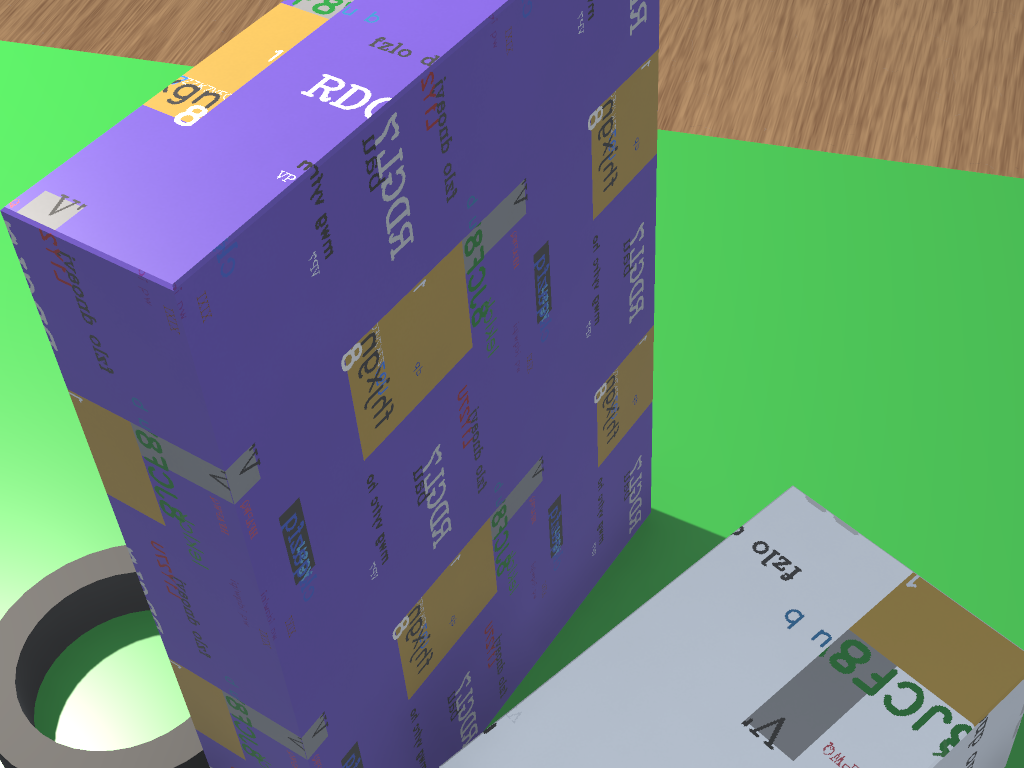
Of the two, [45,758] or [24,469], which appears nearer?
[45,758]

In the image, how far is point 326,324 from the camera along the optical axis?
1.167 feet

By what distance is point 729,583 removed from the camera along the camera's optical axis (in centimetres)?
50.2

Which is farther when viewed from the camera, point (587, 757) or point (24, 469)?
point (24, 469)

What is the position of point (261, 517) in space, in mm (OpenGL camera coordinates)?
(-60, -32, -363)

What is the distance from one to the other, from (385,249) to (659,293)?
346 millimetres

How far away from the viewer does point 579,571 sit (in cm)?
56.2

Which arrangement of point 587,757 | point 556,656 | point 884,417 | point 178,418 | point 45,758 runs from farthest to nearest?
point 884,417, point 556,656, point 45,758, point 587,757, point 178,418

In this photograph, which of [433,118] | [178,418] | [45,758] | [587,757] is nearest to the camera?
[178,418]

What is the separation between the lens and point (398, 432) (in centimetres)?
40.5

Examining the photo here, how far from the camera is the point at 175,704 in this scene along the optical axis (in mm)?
556

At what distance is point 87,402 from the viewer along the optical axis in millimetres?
362

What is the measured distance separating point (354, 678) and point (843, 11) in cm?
181.9

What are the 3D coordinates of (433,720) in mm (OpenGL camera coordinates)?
(-26, -110, -498)

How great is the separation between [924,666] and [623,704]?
95mm

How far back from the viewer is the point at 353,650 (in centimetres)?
43.0

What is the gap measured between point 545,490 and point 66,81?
0.472 meters

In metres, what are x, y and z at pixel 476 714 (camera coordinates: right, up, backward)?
(-0.012, -0.115, -0.528)

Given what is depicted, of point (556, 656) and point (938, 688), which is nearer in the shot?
point (938, 688)

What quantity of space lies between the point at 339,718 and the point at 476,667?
3.25 inches

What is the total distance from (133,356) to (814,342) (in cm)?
40.0

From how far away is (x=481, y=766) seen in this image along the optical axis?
0.459m

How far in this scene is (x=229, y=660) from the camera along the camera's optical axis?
0.417m
